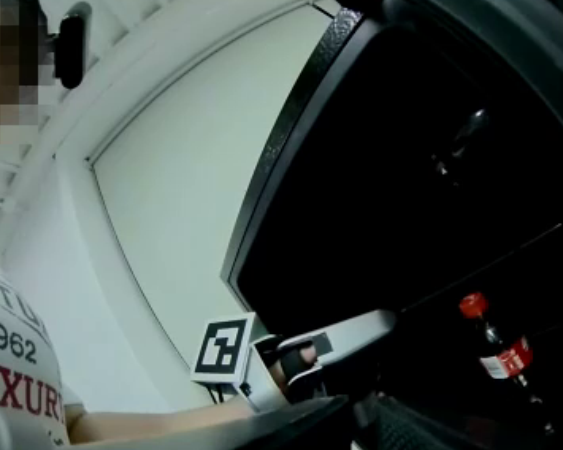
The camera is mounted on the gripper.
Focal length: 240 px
1. farther from camera: point (248, 80) than point (381, 314)? Write 1 for yes and 0 for no.
1
2. Next: point (224, 384) or point (224, 232), which is closer to the camera?
Between point (224, 384) and point (224, 232), the one that comes first in depth is point (224, 384).
3. Less than 2 m from the camera: is that where point (180, 157) is? Write 1 for yes and 0 for no.
1
4. For this image, determine the depth of point (184, 140). (in meters)
The photo places point (184, 140) at a depth of 1.3 m.
5. What is the depth value of point (205, 113)? (in meters)
Point (205, 113) sits 1.3 m from the camera.
